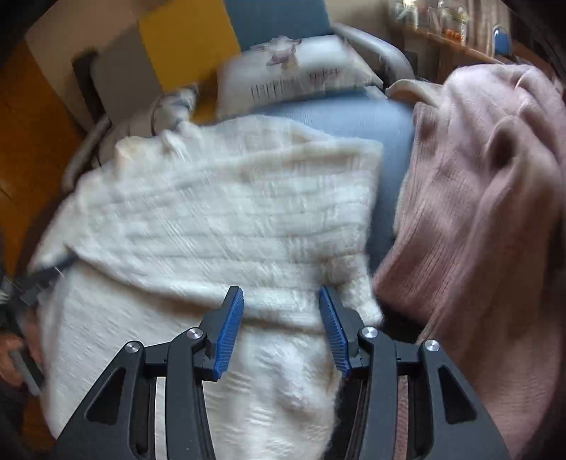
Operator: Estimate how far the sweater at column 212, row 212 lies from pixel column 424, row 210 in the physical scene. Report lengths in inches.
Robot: 6.7
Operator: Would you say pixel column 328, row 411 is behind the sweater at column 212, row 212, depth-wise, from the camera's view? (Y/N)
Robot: N
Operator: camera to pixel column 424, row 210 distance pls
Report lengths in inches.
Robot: 5.0
